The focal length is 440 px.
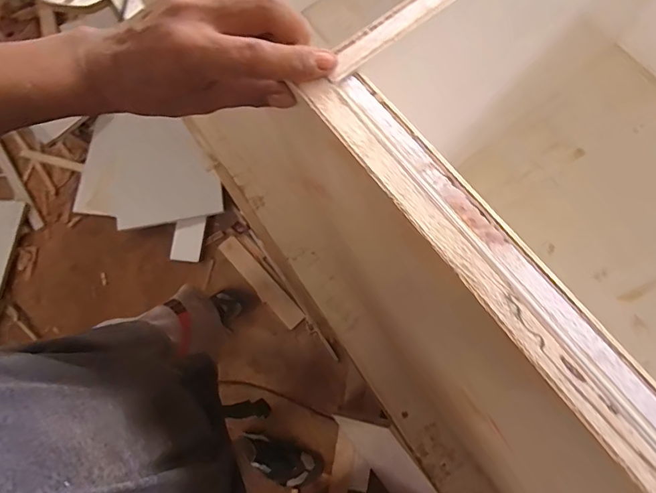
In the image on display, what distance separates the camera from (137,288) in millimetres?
1394

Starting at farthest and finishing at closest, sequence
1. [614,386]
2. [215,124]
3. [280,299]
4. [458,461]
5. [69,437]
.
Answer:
[280,299] → [215,124] → [458,461] → [69,437] → [614,386]

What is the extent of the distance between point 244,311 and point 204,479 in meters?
1.00

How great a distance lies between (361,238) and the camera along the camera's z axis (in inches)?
23.58

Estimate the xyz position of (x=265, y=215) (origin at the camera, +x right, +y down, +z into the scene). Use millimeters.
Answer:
(-87, -43, 619)

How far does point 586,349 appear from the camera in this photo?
205 millimetres

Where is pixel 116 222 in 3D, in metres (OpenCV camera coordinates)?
(-0.669, -0.075, 1.408)

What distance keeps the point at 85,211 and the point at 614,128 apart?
56.62 inches

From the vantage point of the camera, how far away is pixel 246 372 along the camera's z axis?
1315mm

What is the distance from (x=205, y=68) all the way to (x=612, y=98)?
0.64m

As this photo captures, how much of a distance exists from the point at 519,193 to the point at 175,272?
43.10 inches

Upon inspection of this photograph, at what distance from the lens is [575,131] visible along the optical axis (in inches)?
24.99

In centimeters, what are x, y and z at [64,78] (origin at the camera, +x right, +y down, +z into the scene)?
(-15.5, -9.9, 26.1)

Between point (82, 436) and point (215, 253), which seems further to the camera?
point (215, 253)

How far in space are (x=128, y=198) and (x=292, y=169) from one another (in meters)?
0.98

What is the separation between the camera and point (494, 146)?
0.62 m

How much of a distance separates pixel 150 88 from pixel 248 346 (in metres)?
1.16

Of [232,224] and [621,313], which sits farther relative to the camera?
[232,224]

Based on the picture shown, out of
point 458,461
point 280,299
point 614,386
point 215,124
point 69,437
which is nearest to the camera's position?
point 614,386

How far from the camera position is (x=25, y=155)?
152.5 centimetres

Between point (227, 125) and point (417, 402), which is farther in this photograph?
point (227, 125)

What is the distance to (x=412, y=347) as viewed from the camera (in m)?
0.56

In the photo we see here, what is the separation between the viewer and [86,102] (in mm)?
275
